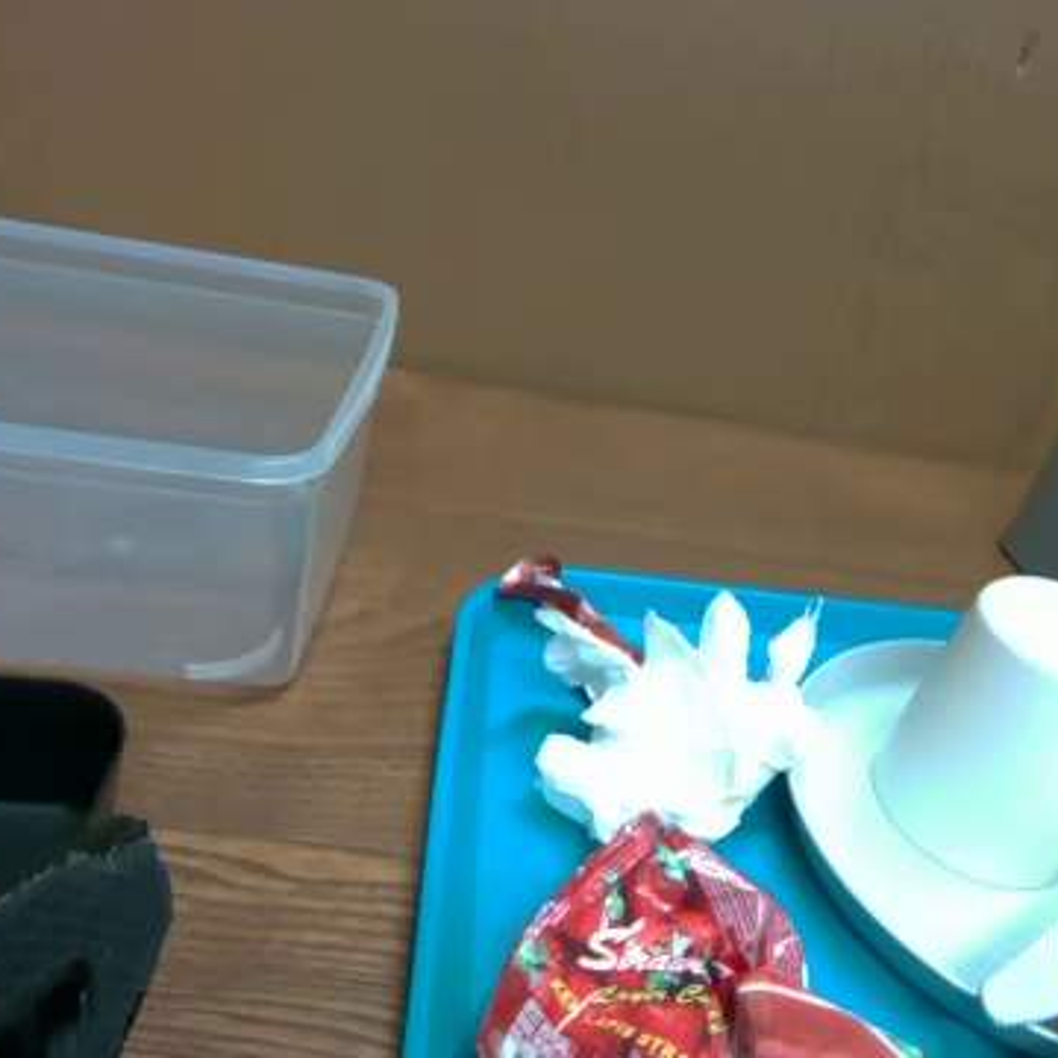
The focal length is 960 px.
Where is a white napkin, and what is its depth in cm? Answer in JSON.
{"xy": [706, 730], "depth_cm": 30.1}
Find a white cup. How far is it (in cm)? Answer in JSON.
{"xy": [1000, 759], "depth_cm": 30.1}
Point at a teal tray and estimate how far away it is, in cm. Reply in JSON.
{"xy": [489, 877], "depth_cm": 28.4}
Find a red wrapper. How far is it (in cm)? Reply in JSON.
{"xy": [659, 927], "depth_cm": 26.0}
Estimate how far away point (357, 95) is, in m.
0.519
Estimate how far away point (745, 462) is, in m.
0.579
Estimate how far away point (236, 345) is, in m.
0.427
